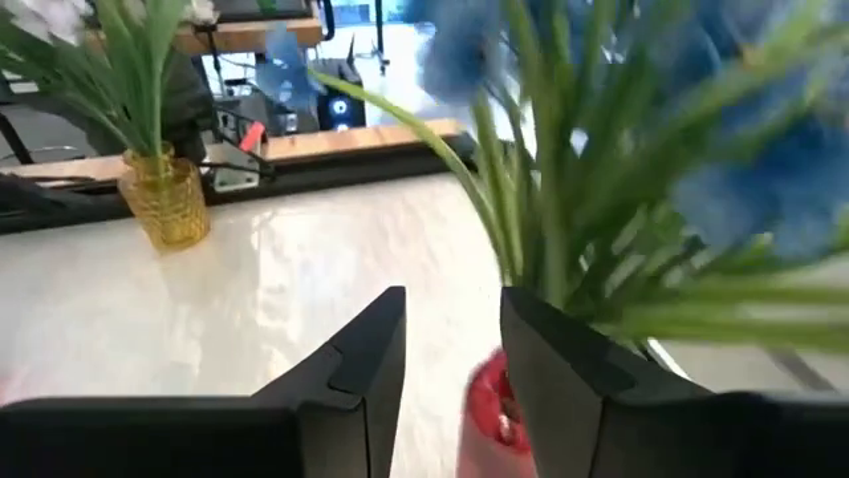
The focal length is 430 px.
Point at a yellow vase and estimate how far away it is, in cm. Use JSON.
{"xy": [161, 190], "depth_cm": 42.4}
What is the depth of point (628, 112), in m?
0.101
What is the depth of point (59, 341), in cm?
35.7
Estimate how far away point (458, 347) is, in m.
0.350
